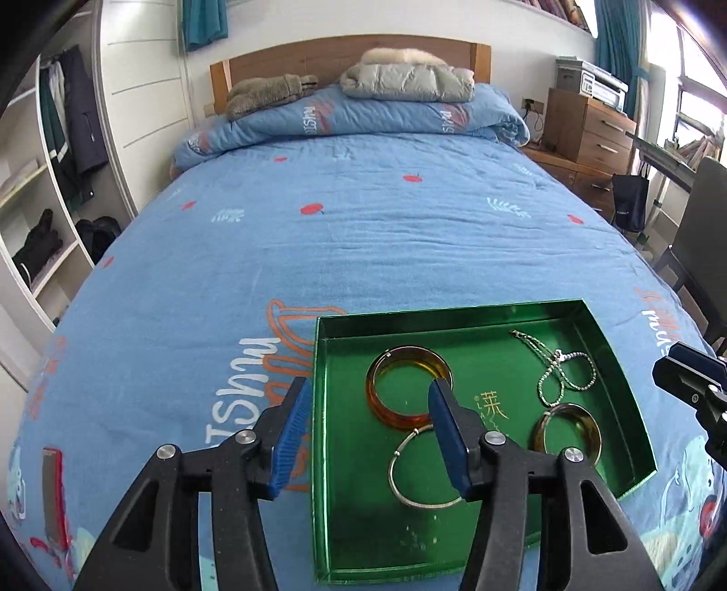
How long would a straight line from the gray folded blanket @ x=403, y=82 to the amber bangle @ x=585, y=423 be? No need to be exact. 1156 mm
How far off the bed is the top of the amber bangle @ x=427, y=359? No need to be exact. 16 mm
